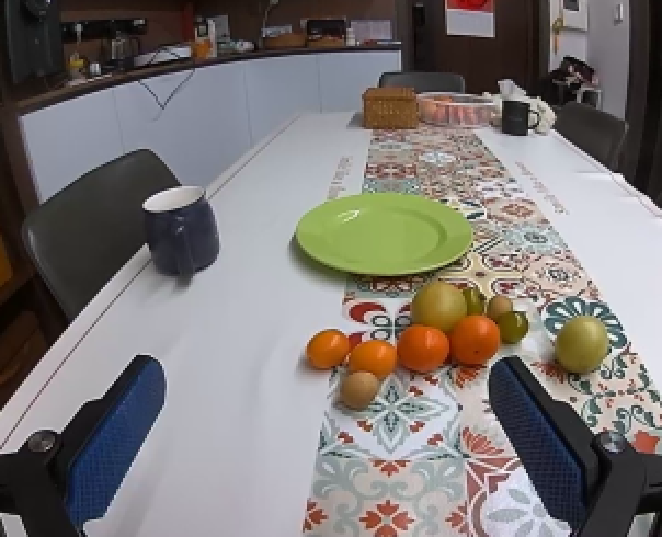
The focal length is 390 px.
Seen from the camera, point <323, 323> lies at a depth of 36.5 cm.
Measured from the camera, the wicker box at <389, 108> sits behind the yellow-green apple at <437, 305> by 72.7 cm.
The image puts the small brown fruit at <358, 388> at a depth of 26.9 cm.
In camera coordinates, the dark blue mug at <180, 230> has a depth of 39.8 cm.
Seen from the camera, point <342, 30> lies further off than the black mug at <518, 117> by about 104.4 cm.
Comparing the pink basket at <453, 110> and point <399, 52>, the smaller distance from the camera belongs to the pink basket at <453, 110>.
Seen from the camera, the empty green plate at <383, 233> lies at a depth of 50.3 cm.
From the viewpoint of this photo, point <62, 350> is 33.2 cm away.
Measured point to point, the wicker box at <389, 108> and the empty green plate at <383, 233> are 68.4 cm apart.
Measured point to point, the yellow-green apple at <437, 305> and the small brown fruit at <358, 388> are 9.9 cm apart.
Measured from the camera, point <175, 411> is 27.7 cm away.
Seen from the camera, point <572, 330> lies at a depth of 27.5 cm.
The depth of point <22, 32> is 84.9 cm.
